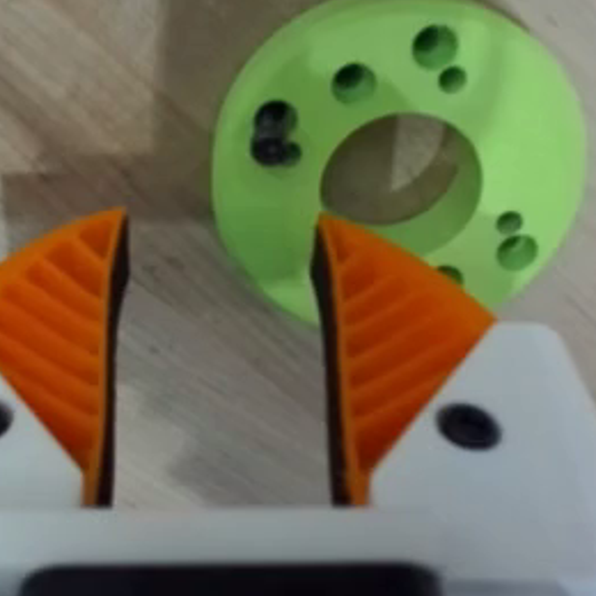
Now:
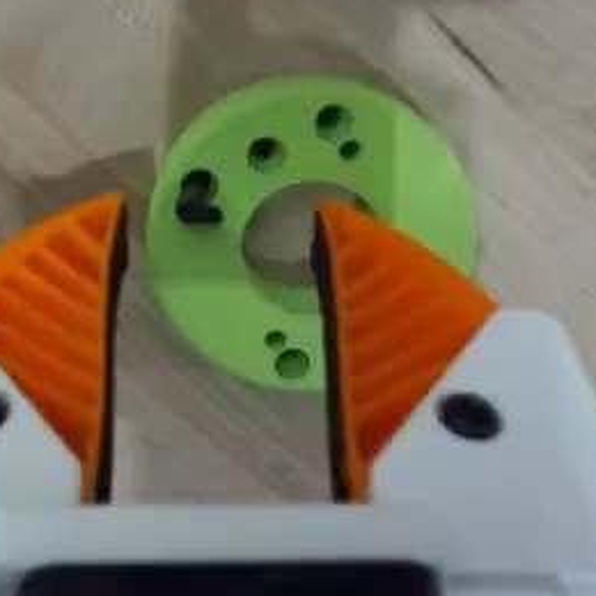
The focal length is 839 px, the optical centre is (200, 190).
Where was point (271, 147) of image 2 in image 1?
[359, 75]
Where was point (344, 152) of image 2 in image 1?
[445, 80]
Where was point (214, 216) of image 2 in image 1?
[291, 153]
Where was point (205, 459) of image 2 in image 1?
[267, 401]
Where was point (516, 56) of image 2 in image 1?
out of view
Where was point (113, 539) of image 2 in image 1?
on the gripper
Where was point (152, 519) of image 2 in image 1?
on the gripper
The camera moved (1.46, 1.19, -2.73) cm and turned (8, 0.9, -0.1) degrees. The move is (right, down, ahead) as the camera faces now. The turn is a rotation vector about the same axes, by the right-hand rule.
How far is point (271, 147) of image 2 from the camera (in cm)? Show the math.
Match in image 1: (359, 75)
Lens distortion: small
Without the rotation = (359, 75) rotated by (-8, -0.9, 0.1) degrees = (344, 193)
Shift in x = 344 - 271 = 73 px
Pixels from centre = 344 - 200 = 144 px
Depth = (focal length · move right - pixels from centre · move ahead) / shift = (839 · 1.46 - 144 · (-2.73)) / 73 = (1224.94 - (-393.12)) / 73 = 1618.06 / 73 = 22.2 cm
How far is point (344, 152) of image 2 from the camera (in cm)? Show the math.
Match in image 1: (445, 80)
Lens distortion: small
Without the rotation = (445, 80) rotated by (-8, -0.9, 0.1) degrees = (429, 198)
Shift in x = 429 - 344 = 85 px
Pixels from centre = 429 - 200 = 229 px
Depth = (focal length · move right - pixels from centre · move ahead) / shift = (839 · 1.46 - 229 · (-2.73)) / 85 = (1224.94 - (-625.17)) / 85 = 1850.11 / 85 = 21.8 cm
